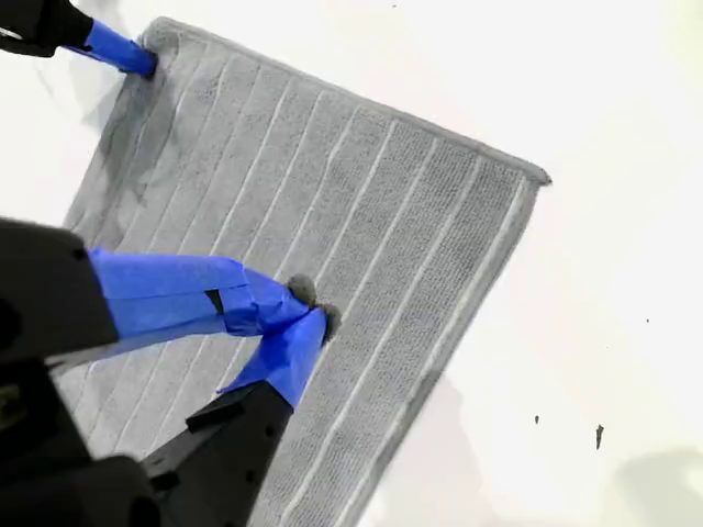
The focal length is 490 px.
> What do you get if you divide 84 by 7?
Dividing 84 by 7 gives 12.
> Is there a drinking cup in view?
No, there isn't.
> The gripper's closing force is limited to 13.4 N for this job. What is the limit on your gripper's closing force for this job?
My closing force is limited to 13.4 N.
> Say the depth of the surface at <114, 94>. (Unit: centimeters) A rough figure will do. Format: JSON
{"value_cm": 33}
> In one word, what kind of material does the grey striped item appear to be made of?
Fabric
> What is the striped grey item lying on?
A white surface
